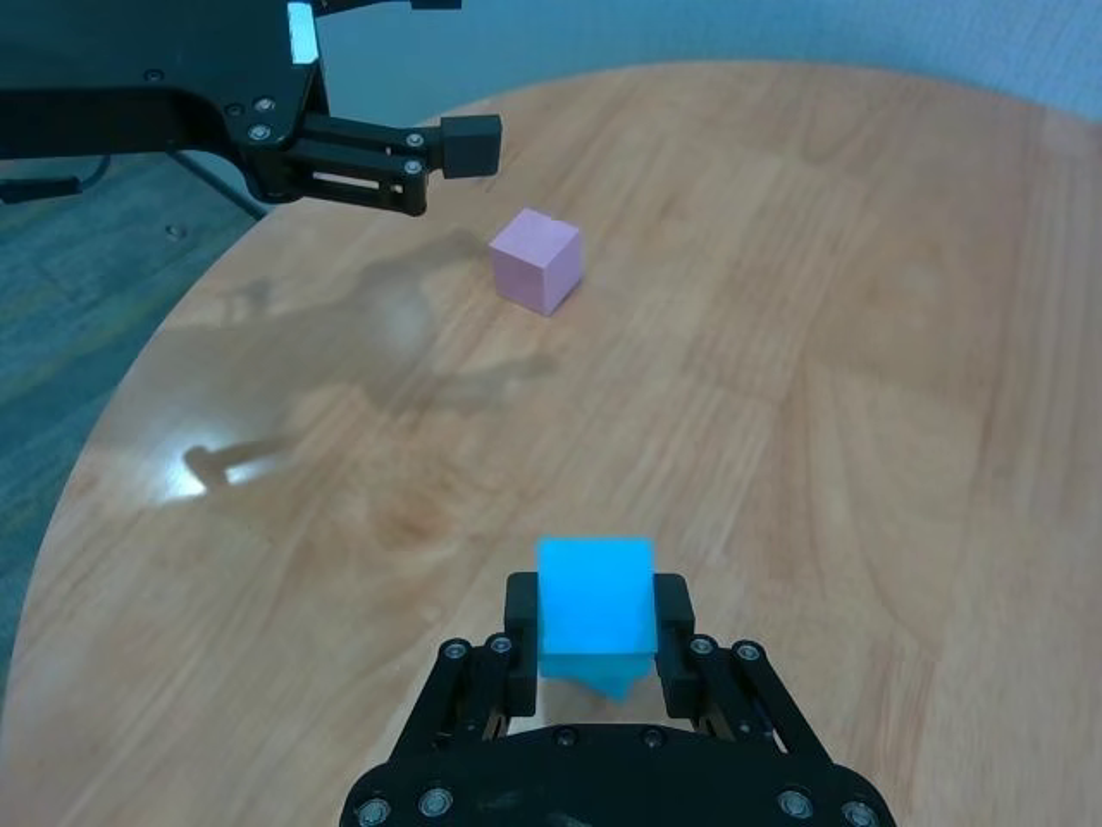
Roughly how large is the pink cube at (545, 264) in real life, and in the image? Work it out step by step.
Physical size ≈ 4.4 cm
Endpoints: (494, 241), (579, 280)
Size in the image = √((579 − 494)² + (280 − 241)²) = 94 px
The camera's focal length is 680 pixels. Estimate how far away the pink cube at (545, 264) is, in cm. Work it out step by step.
Depth = focal length × physical size ÷ size in the image = 680 × 4.4 ÷ 94 = 31.8 cm
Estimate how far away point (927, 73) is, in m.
0.423
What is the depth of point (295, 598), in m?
0.244
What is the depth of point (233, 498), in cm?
26.8
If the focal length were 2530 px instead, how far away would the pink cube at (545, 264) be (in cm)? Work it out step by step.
Depth = focal length × physical size ÷ size in the image = 2530 × 4.4 ÷ 94 = 118.4 cm
